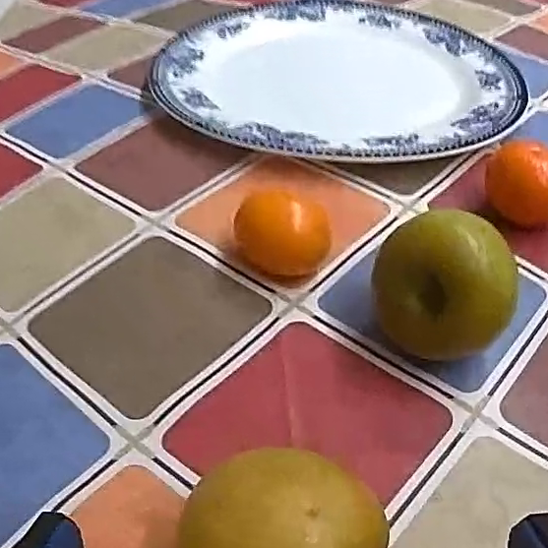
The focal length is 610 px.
> open gripper how much for the green apple located at (442, 273) (metres)?
0.045 m.
> closest to cam between the green apple located at (442, 273) and the yellow fruit located at (283, 539)?
The yellow fruit.
> Give me the depth of the plate located at (322, 77). [metres]
0.326 m.
